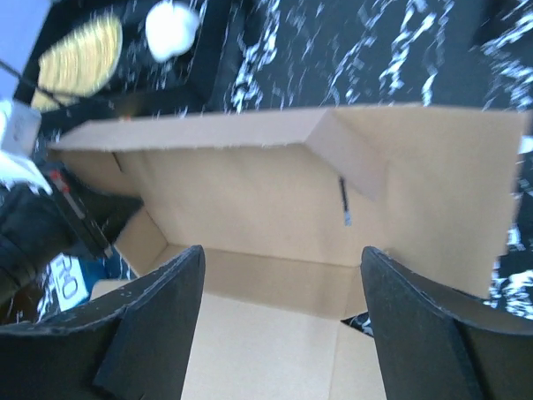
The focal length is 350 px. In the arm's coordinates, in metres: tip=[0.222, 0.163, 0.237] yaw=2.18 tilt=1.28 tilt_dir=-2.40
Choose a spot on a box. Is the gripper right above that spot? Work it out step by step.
Box: at (242, 185)
Spot straight below the gripper: (373, 306)
Error right in the image ≈ -0.100 m
Error up in the image ≈ 0.110 m
Image right, in the arm's axes = (cos(yaw), sin(yaw)) = (cos(2.18), sin(2.18)) = (-0.572, 0.820)
Image up, in the arm's axes = (-sin(yaw), cos(yaw)) = (-0.820, -0.572)
Move = error right × image right + error up × image up = -0.100 × (-0.572, 0.820) + 0.110 × (-0.820, -0.572) = (-0.033, -0.145) m
Target = tip + move = (0.222, 0.163) + (-0.033, -0.145) = (0.189, 0.018) m
Distance to move = √((-0.033)² + (-0.145)²) = 0.149 m
Lined up (within 0.02 m)? 0.149 ≥ 0.02, so no
